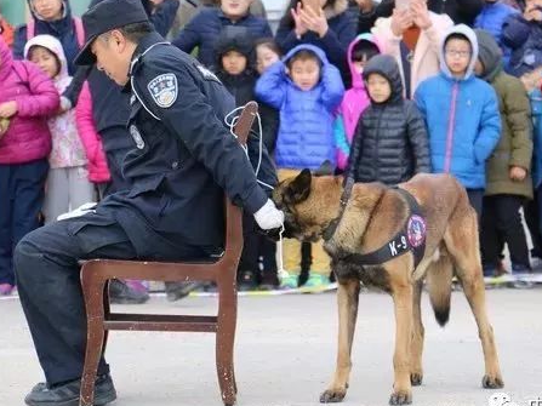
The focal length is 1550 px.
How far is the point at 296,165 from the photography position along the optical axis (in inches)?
419

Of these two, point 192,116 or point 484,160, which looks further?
point 484,160

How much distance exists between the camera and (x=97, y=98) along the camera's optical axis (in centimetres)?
968

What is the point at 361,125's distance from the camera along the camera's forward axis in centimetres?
1046

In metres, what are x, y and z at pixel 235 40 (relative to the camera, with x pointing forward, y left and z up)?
(10.79, 0.24, 1.13)

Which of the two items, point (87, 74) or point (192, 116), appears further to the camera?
point (87, 74)

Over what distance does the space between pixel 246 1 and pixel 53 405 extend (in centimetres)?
525

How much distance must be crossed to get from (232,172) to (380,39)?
16.8ft

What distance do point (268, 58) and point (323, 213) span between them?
4573 mm

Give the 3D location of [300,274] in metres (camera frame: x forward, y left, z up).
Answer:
(10.92, -0.20, -0.50)

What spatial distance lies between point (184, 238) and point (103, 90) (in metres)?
3.28

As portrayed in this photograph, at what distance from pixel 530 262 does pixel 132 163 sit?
5378mm

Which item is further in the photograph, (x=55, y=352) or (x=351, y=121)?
(x=351, y=121)

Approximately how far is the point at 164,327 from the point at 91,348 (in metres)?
0.31

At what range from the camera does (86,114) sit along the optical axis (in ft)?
34.4

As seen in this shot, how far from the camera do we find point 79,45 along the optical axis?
10.9 meters

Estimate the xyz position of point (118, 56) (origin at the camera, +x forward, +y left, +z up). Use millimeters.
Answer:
(6548, 646, 620)

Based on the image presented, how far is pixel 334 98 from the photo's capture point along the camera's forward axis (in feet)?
35.2

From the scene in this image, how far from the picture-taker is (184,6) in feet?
39.1

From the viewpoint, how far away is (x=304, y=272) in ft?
35.9

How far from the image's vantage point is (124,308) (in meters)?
9.87
